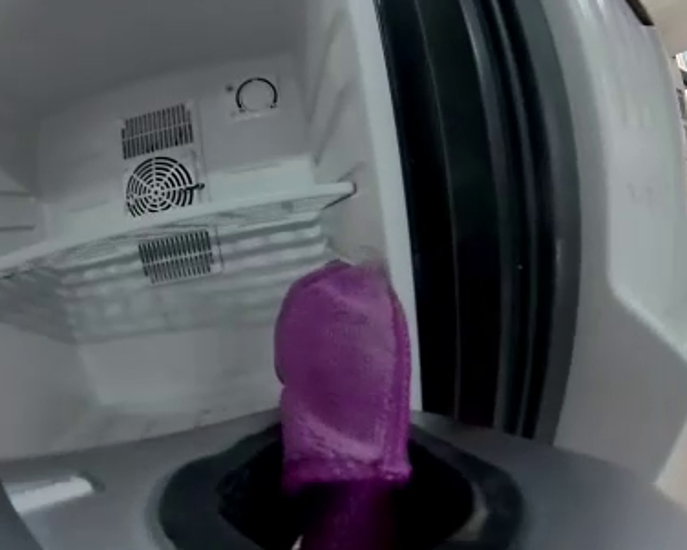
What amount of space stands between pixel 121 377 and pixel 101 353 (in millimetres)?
40

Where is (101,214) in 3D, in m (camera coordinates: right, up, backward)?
(-0.278, 0.069, -0.253)

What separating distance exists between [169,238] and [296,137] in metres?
0.179

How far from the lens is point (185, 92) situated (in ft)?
0.775

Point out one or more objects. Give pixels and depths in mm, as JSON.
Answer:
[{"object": "purple cloth", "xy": [342, 395], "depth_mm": 81}]

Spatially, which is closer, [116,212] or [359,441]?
[359,441]

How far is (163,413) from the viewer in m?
0.280

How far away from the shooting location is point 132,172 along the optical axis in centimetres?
24.6

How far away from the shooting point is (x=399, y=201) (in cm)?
10.6

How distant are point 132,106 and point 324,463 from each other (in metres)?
0.369

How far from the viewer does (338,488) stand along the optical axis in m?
0.067

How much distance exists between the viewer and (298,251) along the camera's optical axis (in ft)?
0.986

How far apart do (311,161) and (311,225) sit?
68mm

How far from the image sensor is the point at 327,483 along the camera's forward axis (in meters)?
0.067

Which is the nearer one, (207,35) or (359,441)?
(359,441)

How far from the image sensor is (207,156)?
0.254 metres

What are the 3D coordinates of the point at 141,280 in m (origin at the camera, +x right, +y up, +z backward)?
(-0.234, -0.007, -0.278)

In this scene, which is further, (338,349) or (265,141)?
(265,141)
